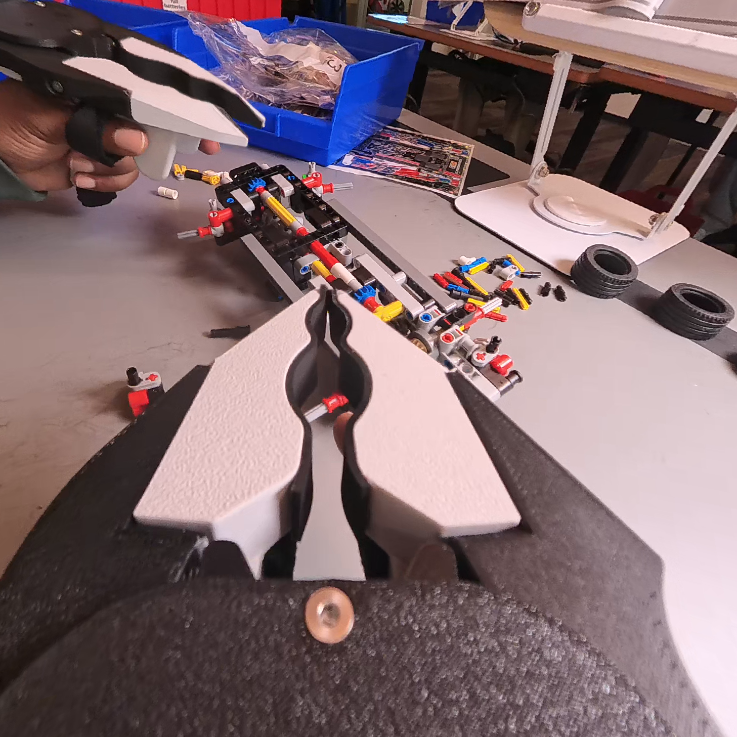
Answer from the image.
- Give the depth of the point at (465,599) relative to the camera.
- The depth is 0.056 meters.
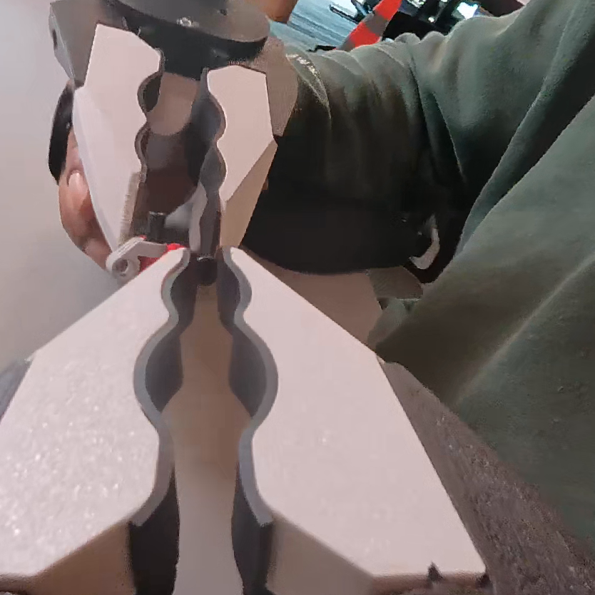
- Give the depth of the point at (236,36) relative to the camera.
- The depth is 0.233 meters.
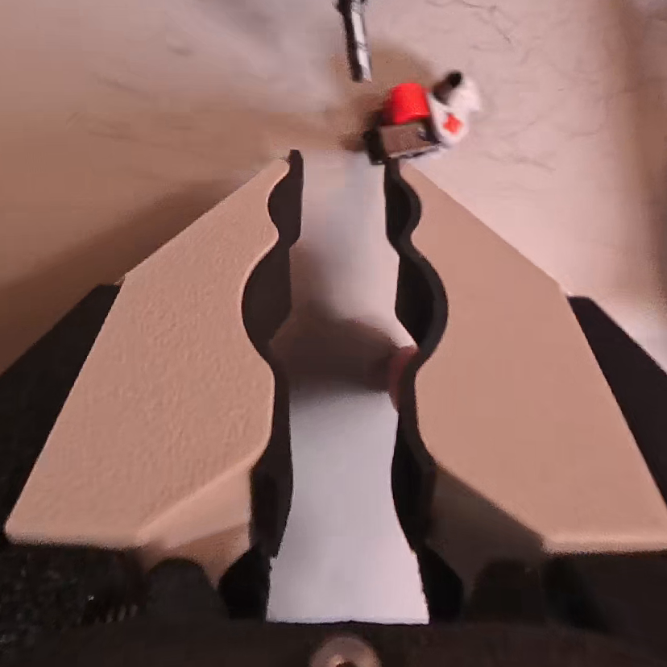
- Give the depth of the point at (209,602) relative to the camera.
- The depth is 0.063 meters.
